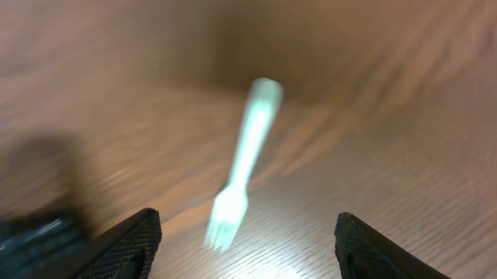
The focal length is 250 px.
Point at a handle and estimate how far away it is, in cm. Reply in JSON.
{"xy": [266, 90], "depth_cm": 24.3}
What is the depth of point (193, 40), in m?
0.253
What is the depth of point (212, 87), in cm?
24.8
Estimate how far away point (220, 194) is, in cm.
24.1
